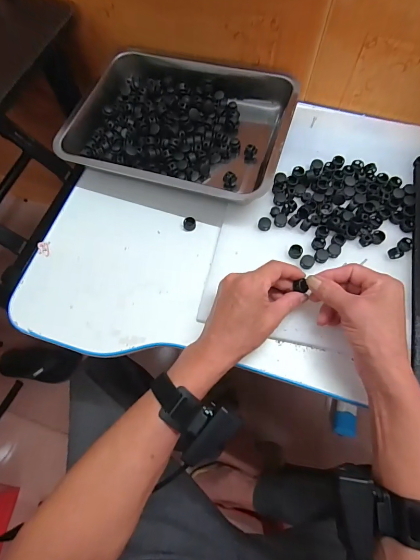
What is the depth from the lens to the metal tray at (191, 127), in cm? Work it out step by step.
Opposite edges: (59, 130), (273, 180)
Real size across the line of sight: about 32.7 cm
Size in pixels = sqrt((273 - 59)^2 + (180 - 130)^2) = 220 px
Focal length: about 330 px
Distance = focal length * real size / size in pixels = 330 * 32.7 / 220 = 49.1 cm
